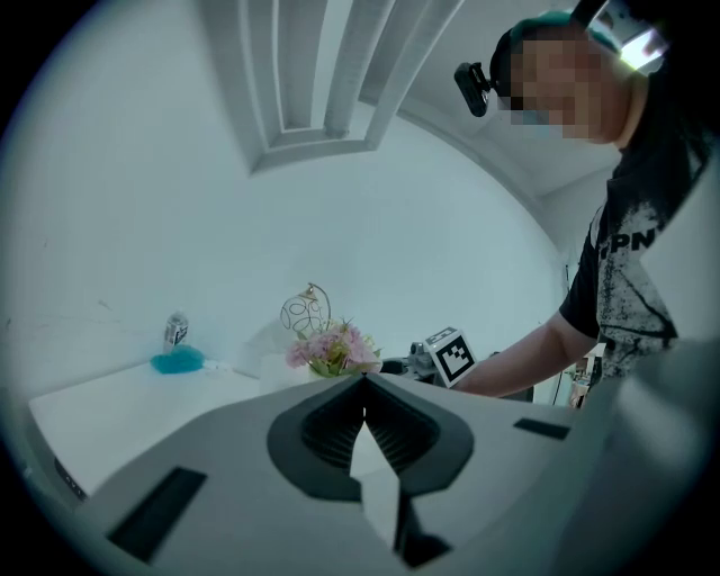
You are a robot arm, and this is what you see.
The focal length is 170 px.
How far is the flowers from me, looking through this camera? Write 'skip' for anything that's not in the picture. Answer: 21.2 cm
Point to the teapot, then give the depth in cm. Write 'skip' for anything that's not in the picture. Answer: skip
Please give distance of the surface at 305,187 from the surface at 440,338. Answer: 78.8 cm
